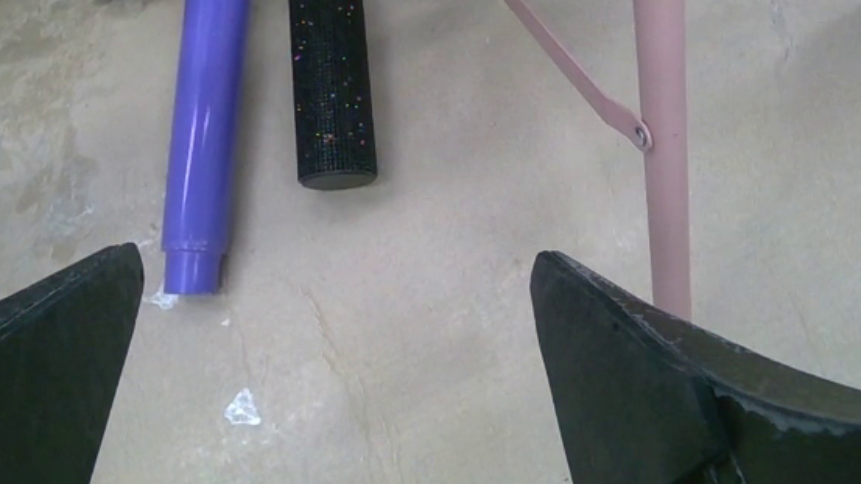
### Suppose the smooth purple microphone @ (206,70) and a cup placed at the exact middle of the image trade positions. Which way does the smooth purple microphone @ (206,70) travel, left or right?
Right

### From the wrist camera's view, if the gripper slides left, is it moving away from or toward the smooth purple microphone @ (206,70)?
Toward

